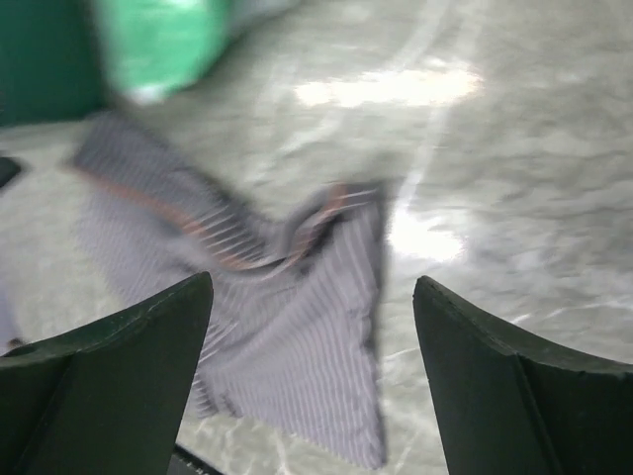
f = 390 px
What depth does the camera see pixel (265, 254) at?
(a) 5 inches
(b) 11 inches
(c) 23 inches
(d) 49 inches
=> b
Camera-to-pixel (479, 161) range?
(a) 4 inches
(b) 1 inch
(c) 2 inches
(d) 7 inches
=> d
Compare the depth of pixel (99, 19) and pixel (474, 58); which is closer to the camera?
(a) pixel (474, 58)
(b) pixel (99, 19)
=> a
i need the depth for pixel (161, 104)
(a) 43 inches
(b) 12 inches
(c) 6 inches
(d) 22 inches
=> b
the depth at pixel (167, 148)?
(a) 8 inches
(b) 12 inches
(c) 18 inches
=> b
